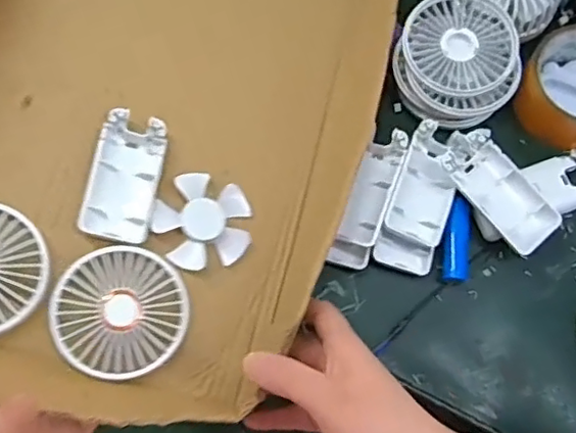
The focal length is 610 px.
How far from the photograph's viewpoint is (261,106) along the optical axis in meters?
0.491

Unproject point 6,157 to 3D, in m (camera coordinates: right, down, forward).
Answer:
(-0.196, -0.041, 0.424)

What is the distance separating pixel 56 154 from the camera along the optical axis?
1.429 feet

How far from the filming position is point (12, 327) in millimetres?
385

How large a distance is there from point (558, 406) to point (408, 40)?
0.974 ft

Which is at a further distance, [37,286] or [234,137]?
[234,137]

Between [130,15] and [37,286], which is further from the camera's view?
[130,15]

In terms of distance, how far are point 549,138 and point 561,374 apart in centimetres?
18.3

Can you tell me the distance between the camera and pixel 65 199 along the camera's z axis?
1.408 ft

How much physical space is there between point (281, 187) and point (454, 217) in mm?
134

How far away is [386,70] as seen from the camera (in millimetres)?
481

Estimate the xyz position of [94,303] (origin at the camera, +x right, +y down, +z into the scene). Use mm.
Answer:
(-128, 58, 402)

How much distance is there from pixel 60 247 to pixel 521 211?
0.333 m

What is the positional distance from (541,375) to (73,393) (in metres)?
0.324

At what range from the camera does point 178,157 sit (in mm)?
455

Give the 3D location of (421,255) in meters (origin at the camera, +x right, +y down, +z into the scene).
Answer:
(0.101, 0.030, 0.459)

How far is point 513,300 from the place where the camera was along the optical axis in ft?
1.503

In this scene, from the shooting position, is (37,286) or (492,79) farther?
(492,79)

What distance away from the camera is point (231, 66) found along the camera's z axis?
0.496 m

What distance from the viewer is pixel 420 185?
462mm

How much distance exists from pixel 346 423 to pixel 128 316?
0.161 metres
